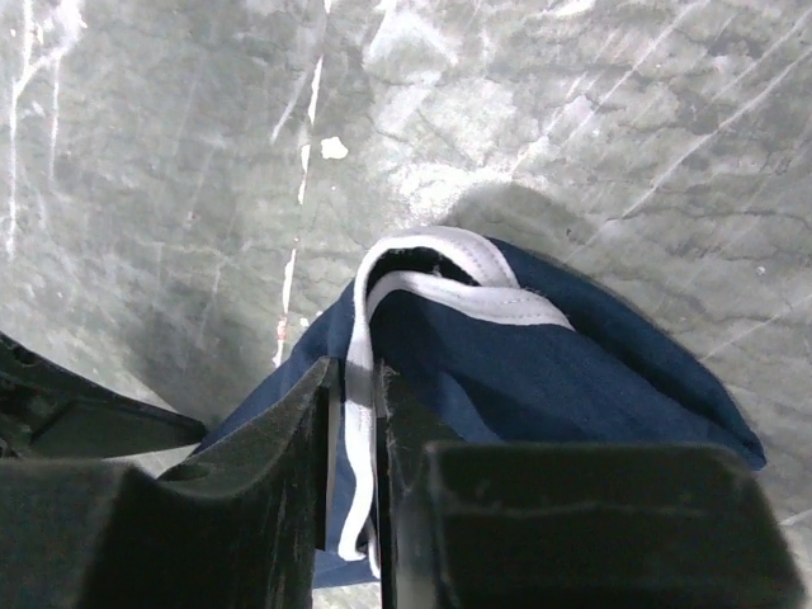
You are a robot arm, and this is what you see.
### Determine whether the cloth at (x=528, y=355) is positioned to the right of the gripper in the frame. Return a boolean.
true

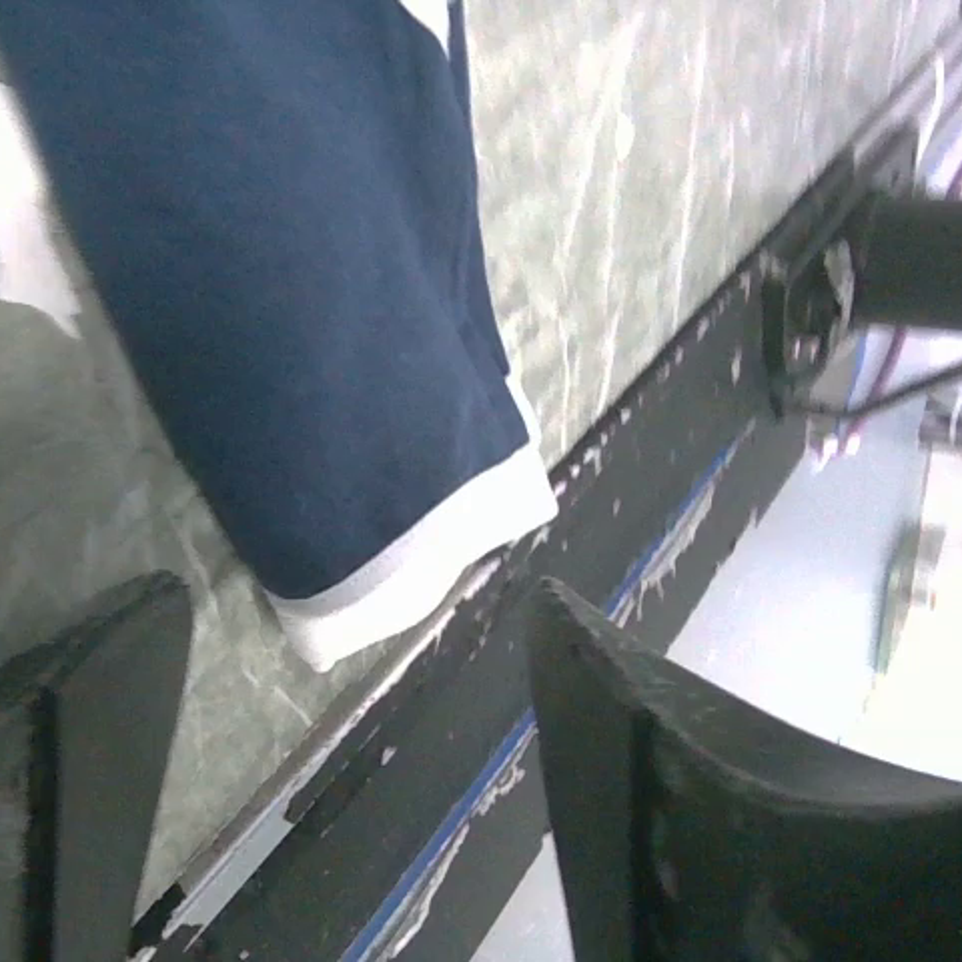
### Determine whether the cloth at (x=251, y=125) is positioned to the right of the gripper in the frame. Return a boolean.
false

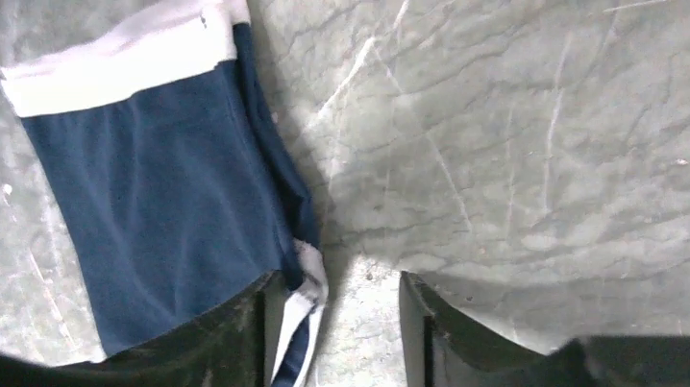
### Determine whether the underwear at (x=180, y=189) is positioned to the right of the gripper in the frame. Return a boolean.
false

